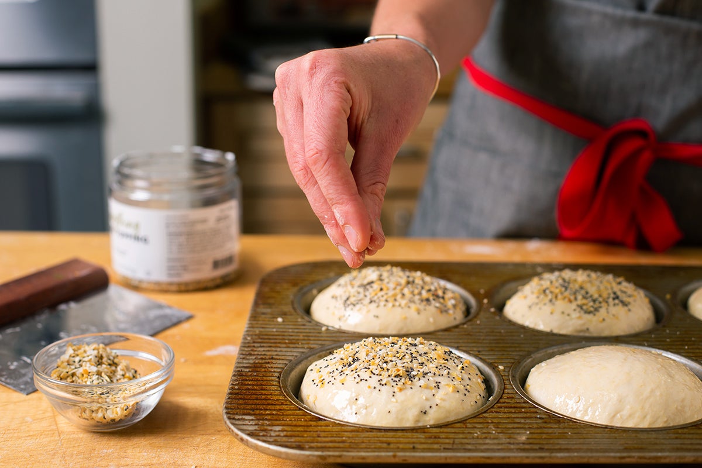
distance from camera to the glass jar at column 175, row 218?
Answer: 689 mm
depth of the bangle bracelet at column 413, row 41 relative to the unbaked bun dough at column 393, row 383, how much more
Answer: 104 mm
For the red fabric knot at column 616, row 192 and the small clear bowl at column 109, row 394, which is farther from the camera?
Answer: the red fabric knot
What depth would a depth sensor at the camera report for pixel column 454, row 334?
Answer: 628 mm
Checking: how far is pixel column 589, row 45 from my camera right now?
Answer: 809 mm
i need the depth for pixel column 690, row 230
Answer: 830 mm
Along the viewing direction, how far away is pixel column 689, row 137?
Answer: 795 mm
How far is the bangle bracelet at column 413, row 41 away from the unbaked bun dough at column 393, row 383?
Answer: 219 mm
